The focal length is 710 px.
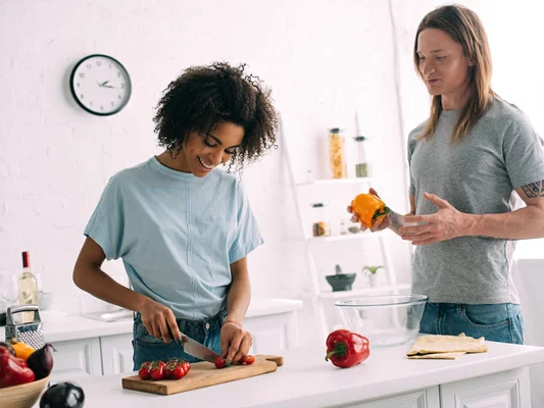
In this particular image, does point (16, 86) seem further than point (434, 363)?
Yes

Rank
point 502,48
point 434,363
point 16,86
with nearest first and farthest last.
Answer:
point 434,363
point 16,86
point 502,48

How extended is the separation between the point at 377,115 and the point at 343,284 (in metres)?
1.18

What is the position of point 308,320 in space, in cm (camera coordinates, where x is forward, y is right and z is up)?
(426, 22, -70)

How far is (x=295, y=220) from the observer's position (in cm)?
423

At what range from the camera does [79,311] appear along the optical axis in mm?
3599

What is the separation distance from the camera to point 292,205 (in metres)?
4.23

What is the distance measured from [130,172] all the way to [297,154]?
2.39m

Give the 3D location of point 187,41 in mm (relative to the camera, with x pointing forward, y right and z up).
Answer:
(3951, -473, 909)

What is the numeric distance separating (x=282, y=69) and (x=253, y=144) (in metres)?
2.35

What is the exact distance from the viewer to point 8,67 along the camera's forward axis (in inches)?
138

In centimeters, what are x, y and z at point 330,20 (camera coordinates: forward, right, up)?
(445, 37, 115)

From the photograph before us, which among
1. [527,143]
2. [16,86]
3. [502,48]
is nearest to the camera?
[527,143]

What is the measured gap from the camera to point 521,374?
70.7 inches

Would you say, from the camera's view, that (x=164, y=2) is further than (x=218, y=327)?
Yes

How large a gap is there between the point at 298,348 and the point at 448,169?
0.70 m

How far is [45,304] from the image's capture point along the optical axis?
334 cm

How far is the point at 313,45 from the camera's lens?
172 inches

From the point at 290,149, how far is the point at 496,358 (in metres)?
2.67

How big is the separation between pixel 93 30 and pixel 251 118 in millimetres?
2084

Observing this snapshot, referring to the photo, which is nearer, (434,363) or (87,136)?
(434,363)

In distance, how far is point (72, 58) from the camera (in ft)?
12.0

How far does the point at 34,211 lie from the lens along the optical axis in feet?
11.6
